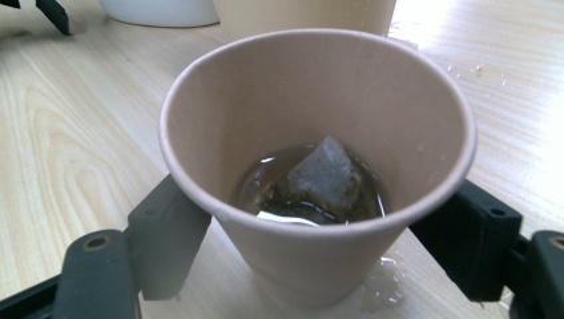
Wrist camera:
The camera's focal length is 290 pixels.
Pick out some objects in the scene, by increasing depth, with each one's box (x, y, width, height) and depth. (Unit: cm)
- black plastic part: [410, 181, 111, 121], 8.0 cm
- tea bag: [261, 137, 102, 86], 10.6 cm

